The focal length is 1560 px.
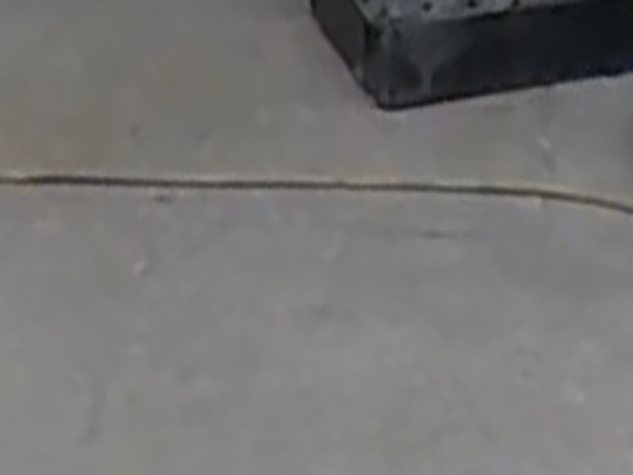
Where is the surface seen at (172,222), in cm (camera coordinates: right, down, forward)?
(-11.3, -1.2, 121.5)

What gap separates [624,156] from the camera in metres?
1.29

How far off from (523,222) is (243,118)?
284 millimetres

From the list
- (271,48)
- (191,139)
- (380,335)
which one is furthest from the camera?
(271,48)

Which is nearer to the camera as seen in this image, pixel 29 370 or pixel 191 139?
pixel 29 370

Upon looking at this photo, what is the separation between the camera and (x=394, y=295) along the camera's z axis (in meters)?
1.13

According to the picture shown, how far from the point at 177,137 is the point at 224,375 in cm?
34.5

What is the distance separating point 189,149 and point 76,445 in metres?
0.40

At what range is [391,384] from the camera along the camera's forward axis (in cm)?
103.9

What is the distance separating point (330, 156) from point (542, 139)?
7.06 inches

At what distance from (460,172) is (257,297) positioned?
9.79 inches

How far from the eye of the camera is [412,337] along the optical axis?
3.592 feet

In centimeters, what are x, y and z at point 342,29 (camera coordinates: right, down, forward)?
(2.5, -20.2, 151.2)

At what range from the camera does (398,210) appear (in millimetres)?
1241

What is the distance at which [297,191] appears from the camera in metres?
1.27

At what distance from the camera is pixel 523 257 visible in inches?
46.32

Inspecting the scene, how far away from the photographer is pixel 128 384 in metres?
1.04

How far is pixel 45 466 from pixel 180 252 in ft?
0.83

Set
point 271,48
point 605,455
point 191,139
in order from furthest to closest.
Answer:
point 271,48
point 191,139
point 605,455

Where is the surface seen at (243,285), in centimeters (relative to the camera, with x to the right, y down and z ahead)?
(-5.3, 3.5, 113.0)

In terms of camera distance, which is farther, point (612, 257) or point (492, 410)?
point (612, 257)

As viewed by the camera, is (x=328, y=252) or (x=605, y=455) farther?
(x=328, y=252)

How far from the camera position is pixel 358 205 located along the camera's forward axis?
1254mm
